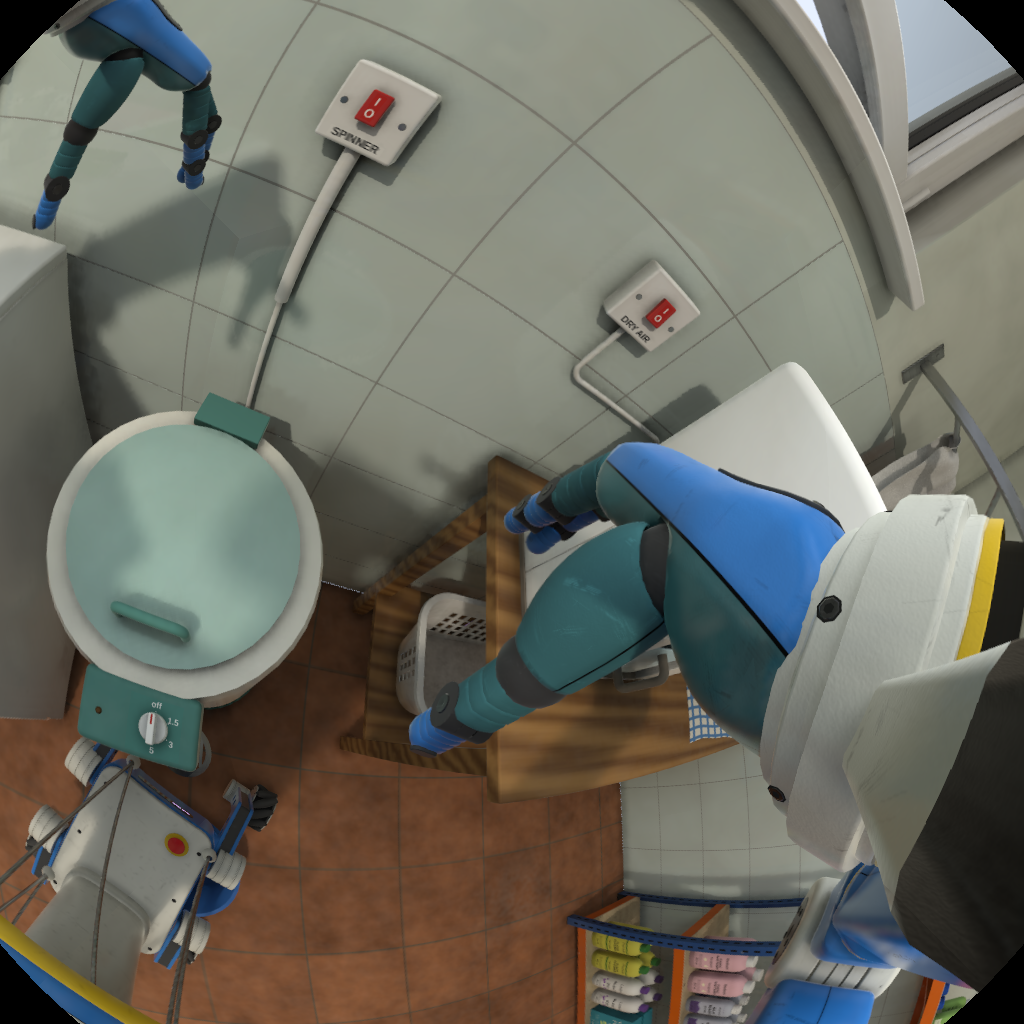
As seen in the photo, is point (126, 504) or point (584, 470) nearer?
point (584, 470)

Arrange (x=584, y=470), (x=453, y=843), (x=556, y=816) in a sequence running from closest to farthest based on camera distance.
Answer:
(x=584, y=470), (x=453, y=843), (x=556, y=816)

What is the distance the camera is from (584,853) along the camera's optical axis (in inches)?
47.16

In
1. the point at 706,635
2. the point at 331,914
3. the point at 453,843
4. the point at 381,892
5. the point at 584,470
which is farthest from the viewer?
the point at 453,843

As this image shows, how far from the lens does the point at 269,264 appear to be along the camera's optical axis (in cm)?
35.4

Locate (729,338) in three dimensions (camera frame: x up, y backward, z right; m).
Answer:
(0.238, -0.463, 0.298)

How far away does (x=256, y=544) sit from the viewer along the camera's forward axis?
0.395m

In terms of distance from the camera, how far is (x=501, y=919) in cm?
87.2

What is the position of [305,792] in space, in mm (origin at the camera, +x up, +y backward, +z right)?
(-748, -796, -551)

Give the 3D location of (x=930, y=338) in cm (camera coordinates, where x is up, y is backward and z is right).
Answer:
(30.2, -38.0, 72.8)

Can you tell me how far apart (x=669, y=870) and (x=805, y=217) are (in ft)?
6.607

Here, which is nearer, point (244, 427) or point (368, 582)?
point (244, 427)

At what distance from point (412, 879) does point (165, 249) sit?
4.976 ft

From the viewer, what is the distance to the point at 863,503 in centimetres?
23.9

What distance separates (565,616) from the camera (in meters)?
0.088

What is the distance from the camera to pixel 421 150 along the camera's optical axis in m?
0.273

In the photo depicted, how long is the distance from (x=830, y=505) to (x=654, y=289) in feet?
0.957

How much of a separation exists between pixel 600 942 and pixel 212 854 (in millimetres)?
1400

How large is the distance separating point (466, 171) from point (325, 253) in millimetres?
182

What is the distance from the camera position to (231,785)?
0.631 meters

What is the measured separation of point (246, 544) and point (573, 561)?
431 millimetres

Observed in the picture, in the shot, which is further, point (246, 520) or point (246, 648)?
point (246, 520)

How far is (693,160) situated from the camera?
271mm
